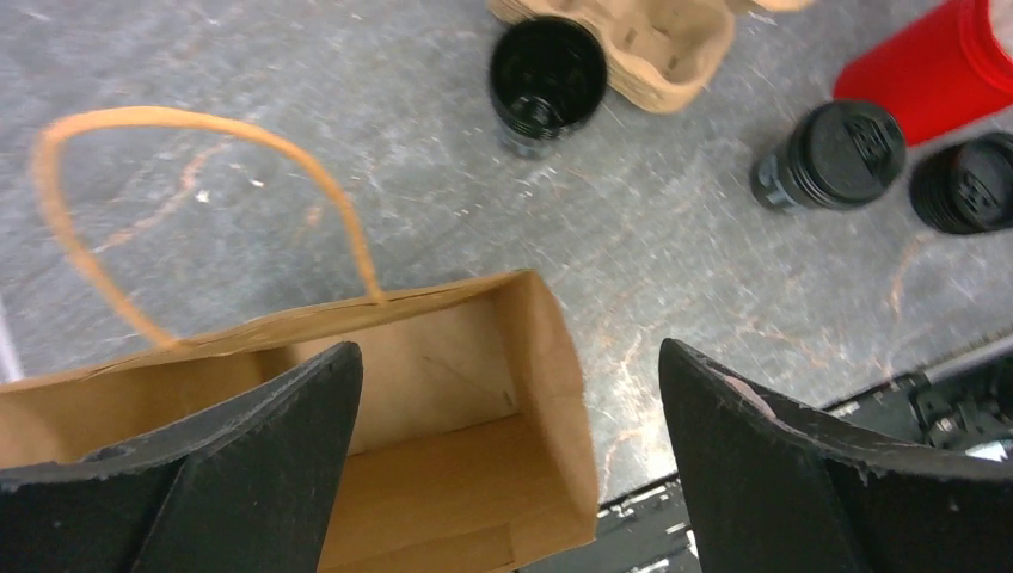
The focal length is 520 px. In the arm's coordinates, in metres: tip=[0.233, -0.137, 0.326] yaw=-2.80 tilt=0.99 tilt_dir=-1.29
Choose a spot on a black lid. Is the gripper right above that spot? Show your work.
Black lid: pixel (853, 136)
Where the gripper would land: (481, 346)
Error right in the image ≈ 0.287 m
Error up in the image ≈ 0.161 m
Image right, in the arm's axes = (cos(yaw), sin(yaw)) = (cos(-2.80), sin(-2.80)) = (-0.942, -0.335)
Image up, in the arm's axes = (-sin(yaw), cos(yaw)) = (0.335, -0.942)
Move = error right × image right + error up × image up = 0.287 × (-0.942, -0.335) + 0.161 × (0.335, -0.942) = (-0.216, -0.248) m
New position = tip + move = (0.233, -0.137) + (-0.216, -0.248) = (0.017, -0.385) m
Distance to move = √((-0.216)² + (-0.248)²) = 0.329 m
Lined up (within 0.02 m)? 0.329 ≥ 0.02, so no
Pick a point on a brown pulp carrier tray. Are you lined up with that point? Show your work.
Brown pulp carrier tray: pixel (665, 38)
Where the gripper would land: (481, 346)
Error right in the image ≈ 0.163 m
Error up in the image ≈ 0.273 m
Image right, in the arm's axes = (cos(yaw), sin(yaw)) = (cos(-2.80), sin(-2.80)) = (-0.942, -0.335)
Image up, in the arm's axes = (-sin(yaw), cos(yaw)) = (0.335, -0.942)
Move = error right × image right + error up × image up = 0.163 × (-0.942, -0.335) + 0.273 × (0.335, -0.942) = (-0.062, -0.312) m
New position = tip + move = (0.233, -0.137) + (-0.062, -0.312) = (0.171, -0.449) m
Distance to move = √((-0.062)² + (-0.312)²) = 0.318 m
Lined up (within 0.02 m)? 0.318 ≥ 0.02, so no
